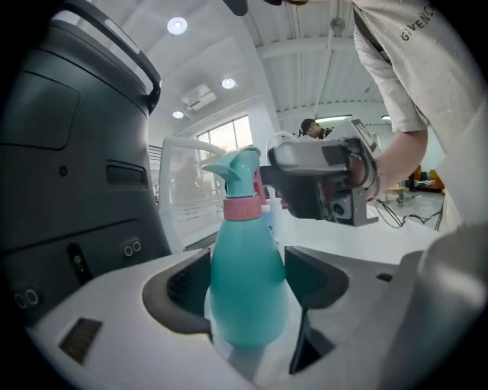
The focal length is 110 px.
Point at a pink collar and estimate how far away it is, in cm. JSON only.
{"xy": [242, 208], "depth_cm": 7.9}
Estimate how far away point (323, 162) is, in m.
0.092
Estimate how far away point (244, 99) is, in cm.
400.9
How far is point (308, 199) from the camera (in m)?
0.156
